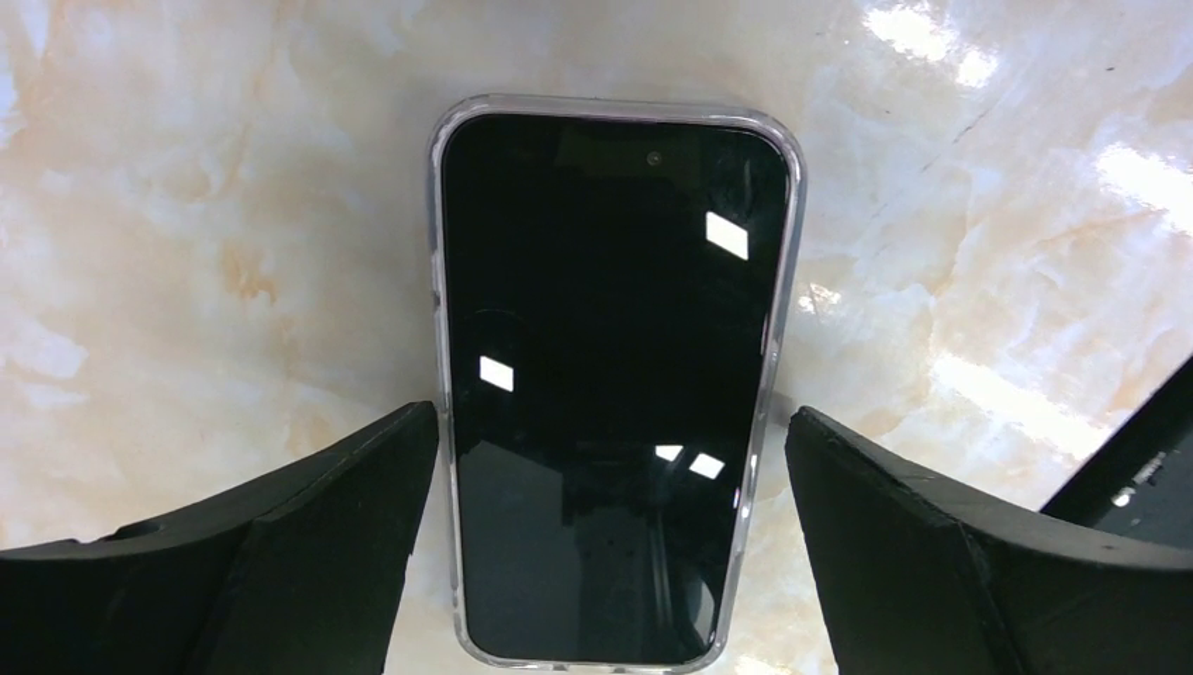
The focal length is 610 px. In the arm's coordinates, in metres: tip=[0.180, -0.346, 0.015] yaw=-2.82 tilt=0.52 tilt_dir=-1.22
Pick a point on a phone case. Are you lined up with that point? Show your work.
Phone case: at (498, 104)
Spot straight below the gripper: (606, 416)
Error right in the image ≈ -0.022 m
Error up in the image ≈ 0.071 m
Image right, in the arm's axes = (cos(yaw), sin(yaw)) = (cos(-2.82), sin(-2.82)) = (-0.949, -0.316)
Image up, in the arm's axes = (-sin(yaw), cos(yaw)) = (0.316, -0.949)
Move = error right × image right + error up × image up = -0.022 × (-0.949, -0.316) + 0.071 × (0.316, -0.949) = (0.043, -0.060) m
Target = tip + move = (0.180, -0.346) + (0.043, -0.060) = (0.223, -0.406) m
Distance to move = √(0.043² + (-0.060)²) = 0.074 m
Lined up (within 0.02 m)? 0.074 ≥ 0.02, so no
